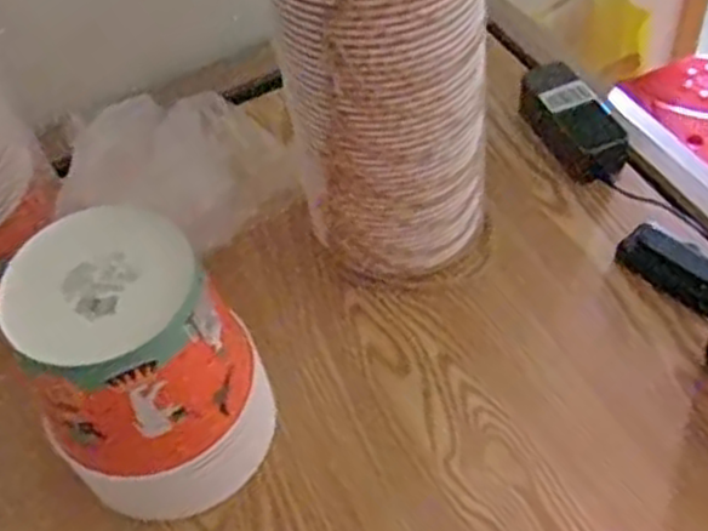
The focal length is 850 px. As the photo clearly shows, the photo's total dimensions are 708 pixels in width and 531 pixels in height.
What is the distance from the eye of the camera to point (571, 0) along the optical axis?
1298mm

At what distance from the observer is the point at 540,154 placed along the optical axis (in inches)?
34.22

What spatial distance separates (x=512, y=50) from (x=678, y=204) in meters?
0.283

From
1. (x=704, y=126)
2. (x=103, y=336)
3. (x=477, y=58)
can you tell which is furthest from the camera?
(x=704, y=126)

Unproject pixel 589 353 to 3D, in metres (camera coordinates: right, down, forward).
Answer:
(0.205, 0.076, 0.740)

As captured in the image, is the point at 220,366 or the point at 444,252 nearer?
the point at 220,366

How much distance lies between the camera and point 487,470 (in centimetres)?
68.5

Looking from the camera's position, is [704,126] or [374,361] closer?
[374,361]

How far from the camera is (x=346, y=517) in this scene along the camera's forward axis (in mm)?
670

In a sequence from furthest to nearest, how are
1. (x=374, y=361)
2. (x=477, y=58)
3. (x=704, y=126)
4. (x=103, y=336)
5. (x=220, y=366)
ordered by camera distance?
1. (x=704, y=126)
2. (x=374, y=361)
3. (x=477, y=58)
4. (x=220, y=366)
5. (x=103, y=336)

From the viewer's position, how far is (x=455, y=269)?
2.630 ft

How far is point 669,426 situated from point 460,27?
363mm

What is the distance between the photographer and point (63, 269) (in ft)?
1.880

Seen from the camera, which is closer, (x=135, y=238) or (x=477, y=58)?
(x=135, y=238)

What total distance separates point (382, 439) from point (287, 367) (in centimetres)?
10.3

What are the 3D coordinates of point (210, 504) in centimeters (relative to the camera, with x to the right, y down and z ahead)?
(-11.3, 18.8, 68.2)

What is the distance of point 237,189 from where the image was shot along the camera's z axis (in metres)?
0.818

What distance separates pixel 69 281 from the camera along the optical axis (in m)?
0.569

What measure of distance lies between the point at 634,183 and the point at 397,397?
325 millimetres

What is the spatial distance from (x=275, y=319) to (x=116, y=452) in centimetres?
21.4

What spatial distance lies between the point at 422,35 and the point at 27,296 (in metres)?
0.315

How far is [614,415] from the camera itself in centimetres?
70.5

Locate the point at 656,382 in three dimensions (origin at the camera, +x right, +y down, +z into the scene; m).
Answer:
(0.255, 0.099, 0.717)
